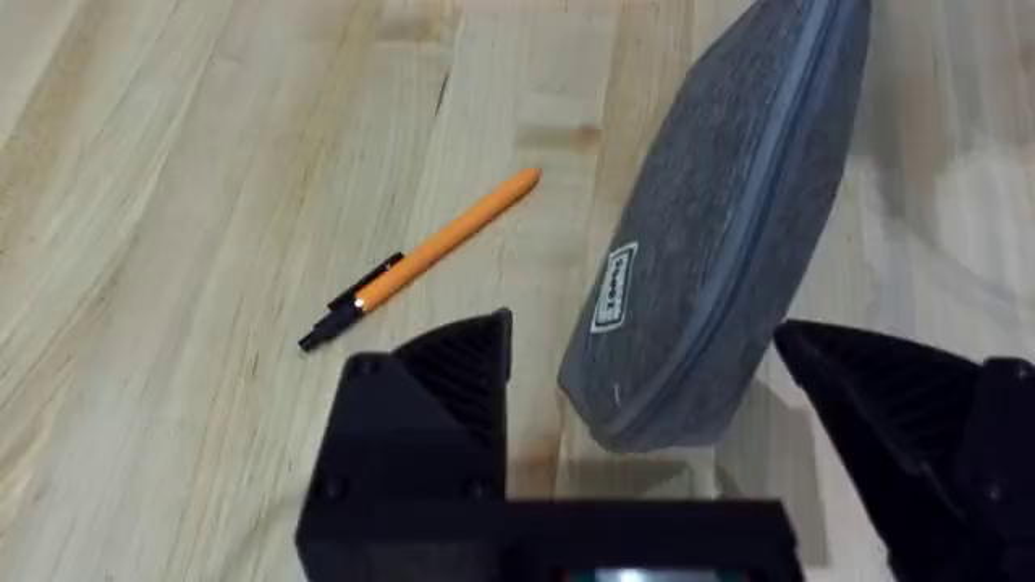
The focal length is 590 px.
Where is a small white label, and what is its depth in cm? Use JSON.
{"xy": [608, 314], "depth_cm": 23.9}
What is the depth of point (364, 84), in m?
0.333
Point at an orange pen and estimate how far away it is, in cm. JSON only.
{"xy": [400, 269], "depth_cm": 28.3}
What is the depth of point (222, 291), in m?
0.289
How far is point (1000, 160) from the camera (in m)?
0.313
